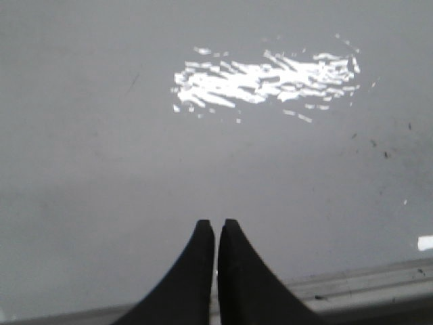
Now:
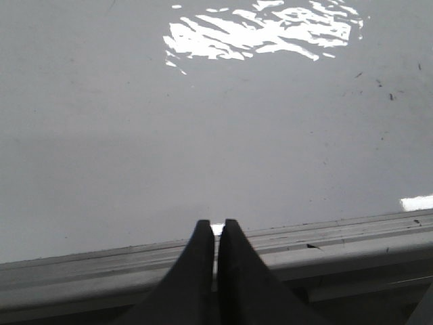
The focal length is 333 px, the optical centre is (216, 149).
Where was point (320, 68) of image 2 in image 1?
[317, 130]
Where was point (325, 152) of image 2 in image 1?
[327, 206]
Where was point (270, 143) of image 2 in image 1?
[276, 200]
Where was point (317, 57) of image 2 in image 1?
[314, 121]
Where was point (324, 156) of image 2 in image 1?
[327, 211]
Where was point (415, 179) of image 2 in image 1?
[415, 230]
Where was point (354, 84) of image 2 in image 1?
[350, 144]
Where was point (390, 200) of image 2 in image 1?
[393, 250]
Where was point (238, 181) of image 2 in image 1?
hidden
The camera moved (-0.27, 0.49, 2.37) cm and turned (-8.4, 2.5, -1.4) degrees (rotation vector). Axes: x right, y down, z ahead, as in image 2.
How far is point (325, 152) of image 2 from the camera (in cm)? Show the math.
Match in image 1: (327, 206)
Lens distortion: small
Corrected for the turn = (327, 206) rotated by (8.4, -2.5, 1.4) degrees = (309, 159)
Disparity in x = 309 - 325 = -16 px
Pixels from centre = 309 - 216 = 93 px
Depth = (focal length × move right - pixels from centre × move ahead) / disparity = (333 × (-0.27) - 93 × 2.37) / (-16) = (-89.91 - 220.41) / (-16) = -310.32 / (-16) = 19.4 cm
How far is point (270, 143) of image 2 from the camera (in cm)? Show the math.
Match in image 1: (276, 200)
Lens distortion: small
Corrected for the turn = (276, 200) rotated by (8.4, -2.5, 1.4) degrees = (260, 152)
Disparity in x = 260 - 270 = -10 px
Pixels from centre = 260 - 216 = 44 px
Depth = (focal length × move right - pixels from centre × move ahead) / disparity = (333 × (-0.27) - 44 × 2.37) / (-10) = (-89.91 - 104.28) / (-10) = -194.19 / (-10) = 19.4 cm
